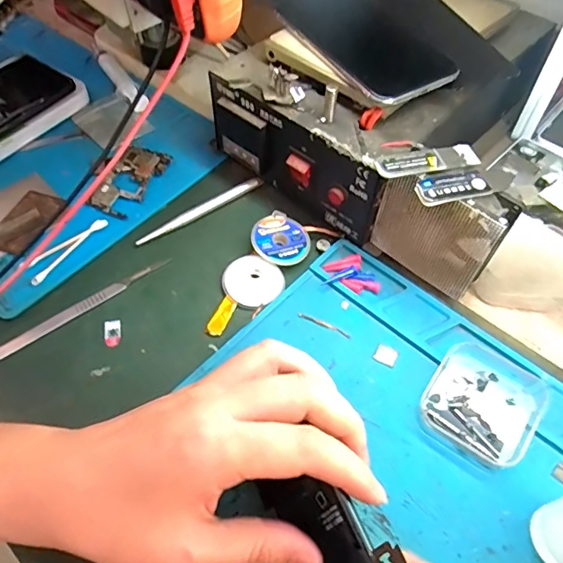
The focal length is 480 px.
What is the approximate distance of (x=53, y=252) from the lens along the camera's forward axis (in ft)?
1.193

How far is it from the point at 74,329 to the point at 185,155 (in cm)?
18.6

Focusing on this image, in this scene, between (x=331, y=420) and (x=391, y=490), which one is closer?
(x=331, y=420)

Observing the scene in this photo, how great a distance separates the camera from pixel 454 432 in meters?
0.292

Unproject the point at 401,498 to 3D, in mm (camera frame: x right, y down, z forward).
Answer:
(69, 124, 272)

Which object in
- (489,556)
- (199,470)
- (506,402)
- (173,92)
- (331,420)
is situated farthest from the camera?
(173,92)

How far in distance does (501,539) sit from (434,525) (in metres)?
0.036

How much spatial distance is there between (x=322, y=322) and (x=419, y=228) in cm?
9.3

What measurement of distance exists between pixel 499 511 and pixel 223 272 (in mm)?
233

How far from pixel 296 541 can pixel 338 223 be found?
23.0cm

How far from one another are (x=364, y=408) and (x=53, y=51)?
0.542 meters

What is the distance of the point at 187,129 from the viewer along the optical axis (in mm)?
454

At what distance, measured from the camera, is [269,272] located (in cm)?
35.6

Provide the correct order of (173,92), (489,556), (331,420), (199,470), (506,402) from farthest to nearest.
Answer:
(173,92)
(506,402)
(489,556)
(331,420)
(199,470)

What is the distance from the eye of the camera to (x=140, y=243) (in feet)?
1.237

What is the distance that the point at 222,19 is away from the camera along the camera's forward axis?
0.290m

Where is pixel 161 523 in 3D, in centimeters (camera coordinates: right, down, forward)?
(-4.9, 9.9, 19.5)

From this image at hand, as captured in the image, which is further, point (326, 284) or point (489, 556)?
point (326, 284)

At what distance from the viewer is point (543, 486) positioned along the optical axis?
277 mm

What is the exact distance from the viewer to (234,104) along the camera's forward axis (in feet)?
1.195

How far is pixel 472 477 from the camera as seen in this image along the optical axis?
10.97 inches

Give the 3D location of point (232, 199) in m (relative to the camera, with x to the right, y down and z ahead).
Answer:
(-0.041, -0.070, 0.405)

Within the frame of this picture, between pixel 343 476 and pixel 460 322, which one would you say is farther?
pixel 460 322
